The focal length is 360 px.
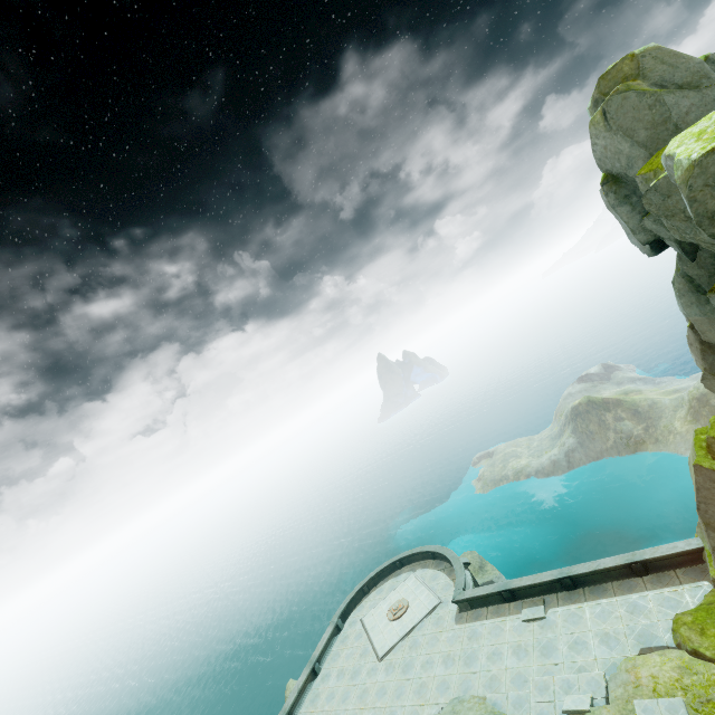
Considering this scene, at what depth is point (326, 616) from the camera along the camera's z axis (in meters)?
66.3

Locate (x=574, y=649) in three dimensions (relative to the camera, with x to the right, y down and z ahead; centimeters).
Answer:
(1049, 1411, 1727)

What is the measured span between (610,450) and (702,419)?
1070 centimetres

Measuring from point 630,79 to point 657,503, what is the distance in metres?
44.8

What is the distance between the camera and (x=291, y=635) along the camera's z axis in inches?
2739

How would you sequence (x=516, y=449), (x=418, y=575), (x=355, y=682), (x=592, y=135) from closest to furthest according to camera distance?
1. (x=592, y=135)
2. (x=355, y=682)
3. (x=418, y=575)
4. (x=516, y=449)

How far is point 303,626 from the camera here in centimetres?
6981

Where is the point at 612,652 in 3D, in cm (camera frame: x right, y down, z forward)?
(1154, 1335, 1616)

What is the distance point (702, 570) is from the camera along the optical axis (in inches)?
674

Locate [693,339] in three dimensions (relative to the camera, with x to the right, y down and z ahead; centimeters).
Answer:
(1287, -71, 1370)

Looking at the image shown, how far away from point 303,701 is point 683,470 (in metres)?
43.8

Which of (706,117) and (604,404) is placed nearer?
(706,117)

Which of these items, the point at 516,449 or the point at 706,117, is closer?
the point at 706,117

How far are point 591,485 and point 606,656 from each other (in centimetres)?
3790

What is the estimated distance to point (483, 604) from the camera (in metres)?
23.1

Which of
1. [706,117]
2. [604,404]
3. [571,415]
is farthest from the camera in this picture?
[571,415]

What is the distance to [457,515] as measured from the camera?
60.7 m

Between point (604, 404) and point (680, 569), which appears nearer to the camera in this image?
point (680, 569)

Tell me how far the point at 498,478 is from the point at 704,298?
53952 millimetres

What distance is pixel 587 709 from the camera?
46.7 ft

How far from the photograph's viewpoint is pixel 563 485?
165 feet

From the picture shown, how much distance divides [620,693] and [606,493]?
128ft

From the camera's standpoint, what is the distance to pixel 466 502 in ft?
201
